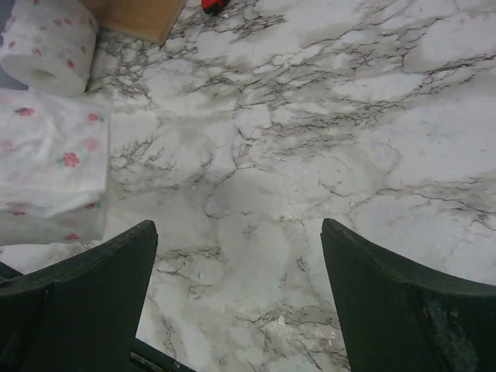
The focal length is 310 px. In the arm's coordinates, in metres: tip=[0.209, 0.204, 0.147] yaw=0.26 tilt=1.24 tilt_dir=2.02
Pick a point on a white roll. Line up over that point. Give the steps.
White roll: at (47, 49)
Going straight down, the gripper lands at: (317, 252)
Gap right in the image ≈ -0.332 m
Gap up in the image ≈ 0.290 m
Image right, in the arm's axes = (cos(yaw), sin(yaw)) = (cos(0.26), sin(0.26)) = (0.966, 0.257)
Image up, in the arm's axes = (-sin(yaw), cos(yaw)) = (-0.257, 0.966)
Move = gap right × image right + gap up × image up = -0.332 × (0.966, 0.257) + 0.290 × (-0.257, 0.966) = (-0.395, 0.195) m
Goal = tip + move = (0.209, 0.204) + (-0.395, 0.195) = (-0.186, 0.399) m
Distance to move = √((-0.395)² + 0.195²) = 0.441 m
Lined up to begin with (within 0.02 m)? 0.441 ≥ 0.02, so no
